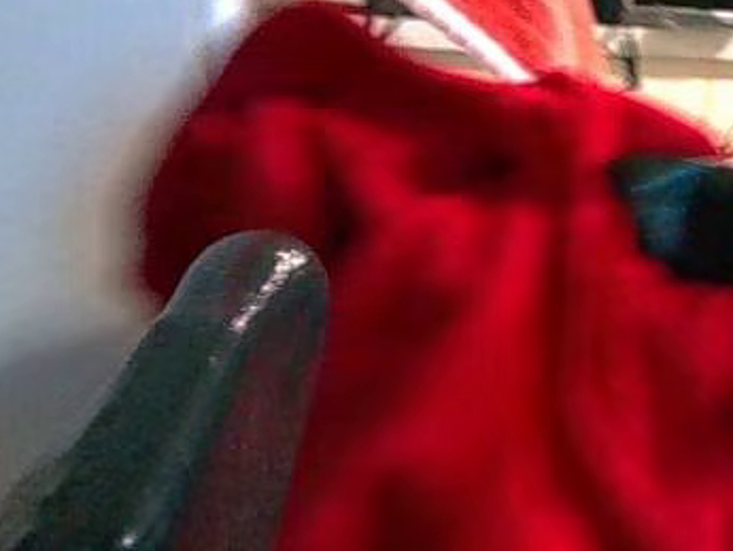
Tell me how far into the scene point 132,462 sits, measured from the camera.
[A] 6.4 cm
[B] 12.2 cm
A
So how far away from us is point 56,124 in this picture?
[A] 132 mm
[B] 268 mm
B
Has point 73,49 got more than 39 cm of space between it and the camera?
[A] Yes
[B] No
B
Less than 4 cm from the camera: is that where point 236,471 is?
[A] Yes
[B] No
B
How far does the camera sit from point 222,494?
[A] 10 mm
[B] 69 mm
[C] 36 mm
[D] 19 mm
B
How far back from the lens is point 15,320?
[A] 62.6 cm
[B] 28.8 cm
B
